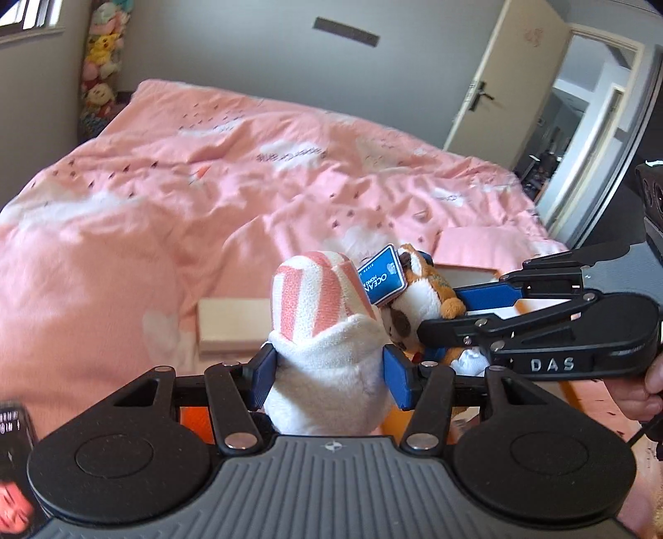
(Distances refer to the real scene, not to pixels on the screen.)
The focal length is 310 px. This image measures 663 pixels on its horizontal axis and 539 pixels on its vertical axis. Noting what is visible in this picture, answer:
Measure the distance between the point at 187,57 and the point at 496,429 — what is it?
67.86 inches

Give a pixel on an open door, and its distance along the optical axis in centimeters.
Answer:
[505, 83], 126.1 centimeters

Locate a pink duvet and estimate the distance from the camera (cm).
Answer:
(206,187), 45.0 cm

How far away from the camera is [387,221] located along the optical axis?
0.580 metres

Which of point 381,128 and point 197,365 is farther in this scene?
point 381,128

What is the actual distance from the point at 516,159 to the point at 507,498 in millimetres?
2117

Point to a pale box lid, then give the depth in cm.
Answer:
[227, 328], 28.9 cm

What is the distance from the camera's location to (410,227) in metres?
0.591

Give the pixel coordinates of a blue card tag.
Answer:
(383, 280)

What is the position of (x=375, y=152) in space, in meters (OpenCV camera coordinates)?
(0.115, -0.399, 0.813)

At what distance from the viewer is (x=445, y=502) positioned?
0.146 feet

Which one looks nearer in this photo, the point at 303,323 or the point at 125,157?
the point at 303,323

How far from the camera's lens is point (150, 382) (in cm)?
8.2

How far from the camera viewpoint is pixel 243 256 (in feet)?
1.211

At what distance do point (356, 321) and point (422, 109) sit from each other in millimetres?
1677

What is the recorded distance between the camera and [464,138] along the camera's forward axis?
1.495 meters

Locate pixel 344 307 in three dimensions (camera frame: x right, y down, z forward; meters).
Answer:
(0.004, 0.007, 0.140)

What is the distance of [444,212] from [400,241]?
231 mm

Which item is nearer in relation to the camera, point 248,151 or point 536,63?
point 248,151

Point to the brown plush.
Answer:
(422, 290)

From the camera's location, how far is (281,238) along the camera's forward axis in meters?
0.426

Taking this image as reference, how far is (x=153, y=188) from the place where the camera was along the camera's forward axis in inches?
14.70
